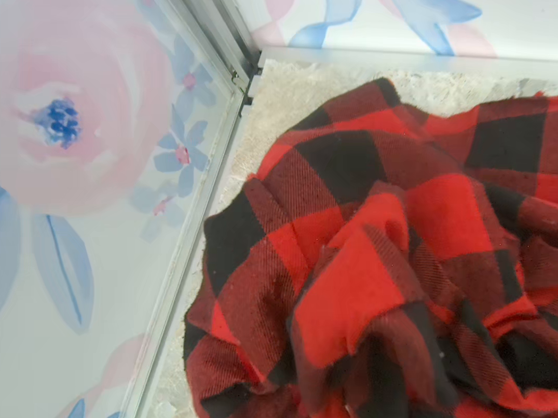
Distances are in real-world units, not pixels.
[request] How far is the spot at pixel column 484, row 29 located from the spot at pixel column 554, row 52? Use a full sentence.
[reply] The real-world distance between the spot at pixel column 484, row 29 and the spot at pixel column 554, row 52 is approximately 5.1 centimetres.
[request] I want to know how far the spot at pixel column 521, row 3 is from the camera. Use a full sentence.
[reply] In camera coordinates, the spot at pixel column 521, row 3 has a depth of 22.0 centimetres.
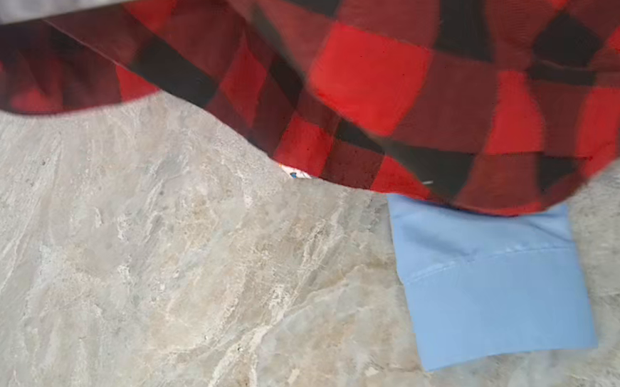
[request] How far is the spot at pixel column 126, row 318 located from the spot at pixel column 189, row 210? Use a full sentence.
[reply] The real-world distance between the spot at pixel column 126, row 318 and the spot at pixel column 189, row 210 is approximately 10.2 centimetres.
[request] I want to know how far the spot at pixel column 419, row 353 is from the camera. Use a full sentence.
[reply] In camera coordinates, the spot at pixel column 419, row 353 has a depth of 28.0 centimetres.
